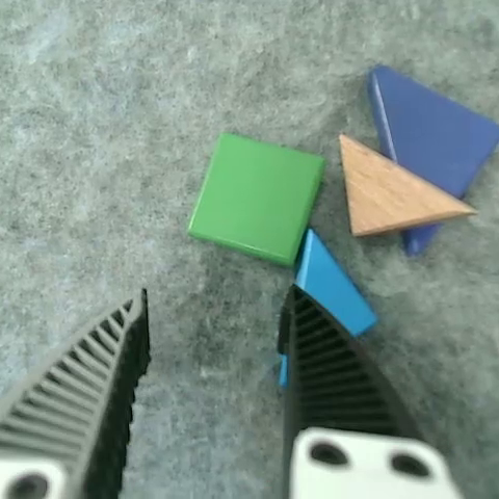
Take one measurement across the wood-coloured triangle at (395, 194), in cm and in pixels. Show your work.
Actual span: about 1.9 cm
Opposite edges: (372, 234), (408, 172)
Span in the image = sqrt((408 - 372)^2 + (234 - 172)^2) = 72 px
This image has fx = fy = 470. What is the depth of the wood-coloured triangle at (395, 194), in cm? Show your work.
Depth = focal length * actual span / span in the image = 470 * 1.9 / 72 = 12.4 cm
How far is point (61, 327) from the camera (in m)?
0.141
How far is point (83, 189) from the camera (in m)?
0.150
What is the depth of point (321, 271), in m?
0.128
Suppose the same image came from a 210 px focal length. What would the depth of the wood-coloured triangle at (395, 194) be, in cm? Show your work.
Depth = focal length * actual span / span in the image = 210 * 1.9 / 72 = 5.5 cm
